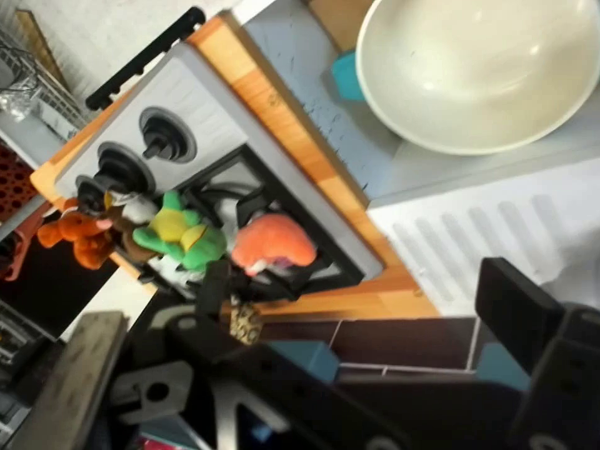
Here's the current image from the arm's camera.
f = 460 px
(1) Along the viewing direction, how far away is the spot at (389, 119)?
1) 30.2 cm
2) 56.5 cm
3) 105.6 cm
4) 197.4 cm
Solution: 1)
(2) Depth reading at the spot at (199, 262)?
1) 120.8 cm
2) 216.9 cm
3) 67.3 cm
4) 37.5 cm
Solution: 4)
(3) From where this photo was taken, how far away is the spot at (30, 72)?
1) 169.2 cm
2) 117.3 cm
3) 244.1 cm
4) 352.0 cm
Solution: 2)
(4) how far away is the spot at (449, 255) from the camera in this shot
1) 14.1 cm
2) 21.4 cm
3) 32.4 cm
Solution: 3)
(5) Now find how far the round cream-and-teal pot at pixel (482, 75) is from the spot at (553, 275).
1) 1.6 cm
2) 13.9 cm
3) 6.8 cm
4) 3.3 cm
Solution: 2)
